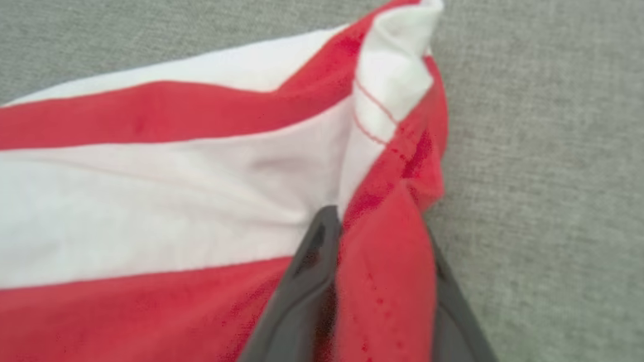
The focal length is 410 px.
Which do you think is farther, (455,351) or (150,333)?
(150,333)

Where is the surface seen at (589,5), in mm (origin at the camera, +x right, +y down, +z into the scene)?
(78, -52, 111)

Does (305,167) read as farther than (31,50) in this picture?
No

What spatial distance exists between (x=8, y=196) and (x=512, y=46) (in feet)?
0.451

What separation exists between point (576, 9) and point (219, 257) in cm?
11.9

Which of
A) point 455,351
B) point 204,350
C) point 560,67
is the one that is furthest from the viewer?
point 560,67

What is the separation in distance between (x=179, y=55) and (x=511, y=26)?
0.323 feet

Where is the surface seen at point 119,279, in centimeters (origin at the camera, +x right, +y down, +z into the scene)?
(-4.5, 2.2, 9.5)

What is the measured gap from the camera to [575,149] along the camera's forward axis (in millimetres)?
92

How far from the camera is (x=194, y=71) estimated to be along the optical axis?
0.119 m

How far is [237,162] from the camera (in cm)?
10.0

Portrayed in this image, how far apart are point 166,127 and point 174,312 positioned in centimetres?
4.7

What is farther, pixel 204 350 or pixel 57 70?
pixel 57 70

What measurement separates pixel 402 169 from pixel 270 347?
1.69 inches

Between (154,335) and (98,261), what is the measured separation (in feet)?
0.082

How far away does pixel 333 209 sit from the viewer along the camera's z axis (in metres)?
0.090

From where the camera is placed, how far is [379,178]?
8.4 centimetres

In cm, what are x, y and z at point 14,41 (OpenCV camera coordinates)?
(-10.3, -4.7, 14.8)

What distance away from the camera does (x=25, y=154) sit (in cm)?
11.4

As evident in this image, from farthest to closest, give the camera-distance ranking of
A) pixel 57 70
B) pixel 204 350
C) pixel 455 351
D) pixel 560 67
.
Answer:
1. pixel 57 70
2. pixel 560 67
3. pixel 204 350
4. pixel 455 351

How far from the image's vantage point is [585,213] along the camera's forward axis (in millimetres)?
85

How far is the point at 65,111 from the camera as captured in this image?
0.116m

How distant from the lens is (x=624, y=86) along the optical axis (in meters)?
0.096
